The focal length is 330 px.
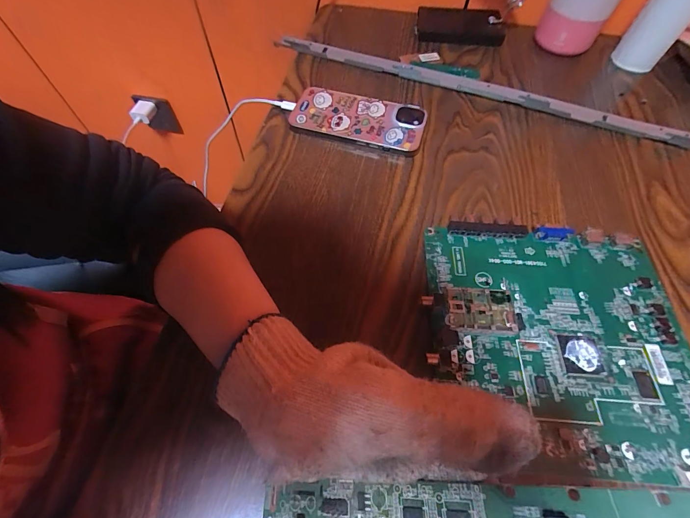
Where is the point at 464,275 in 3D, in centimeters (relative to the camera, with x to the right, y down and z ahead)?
(9.9, 1.4, 27.6)

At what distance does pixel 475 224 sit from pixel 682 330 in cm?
16.8

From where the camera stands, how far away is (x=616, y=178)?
329 mm

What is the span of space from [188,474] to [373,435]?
0.507ft

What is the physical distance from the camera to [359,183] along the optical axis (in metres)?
0.325

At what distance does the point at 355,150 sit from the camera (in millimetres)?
349

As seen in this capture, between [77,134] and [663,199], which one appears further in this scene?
[663,199]

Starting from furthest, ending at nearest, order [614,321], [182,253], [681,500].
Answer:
[614,321] → [182,253] → [681,500]

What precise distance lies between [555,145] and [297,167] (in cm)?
27.3

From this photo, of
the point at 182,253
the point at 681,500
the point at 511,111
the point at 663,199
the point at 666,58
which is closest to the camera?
the point at 681,500

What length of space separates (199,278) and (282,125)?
0.738 ft

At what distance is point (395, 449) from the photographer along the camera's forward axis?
126mm

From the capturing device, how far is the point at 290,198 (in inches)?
12.61

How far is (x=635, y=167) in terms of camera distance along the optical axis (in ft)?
1.109

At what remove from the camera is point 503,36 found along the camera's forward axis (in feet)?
1.423

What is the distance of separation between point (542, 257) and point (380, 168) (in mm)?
169

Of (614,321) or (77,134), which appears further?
(614,321)

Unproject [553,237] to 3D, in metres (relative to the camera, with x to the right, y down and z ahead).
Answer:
(0.180, -0.019, 0.290)

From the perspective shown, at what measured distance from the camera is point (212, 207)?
0.270 m

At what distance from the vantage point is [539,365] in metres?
0.243

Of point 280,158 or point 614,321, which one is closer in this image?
point 614,321

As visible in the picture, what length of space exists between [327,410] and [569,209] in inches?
12.01

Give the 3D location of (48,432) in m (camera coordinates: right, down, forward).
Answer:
(-0.235, 0.137, 0.251)
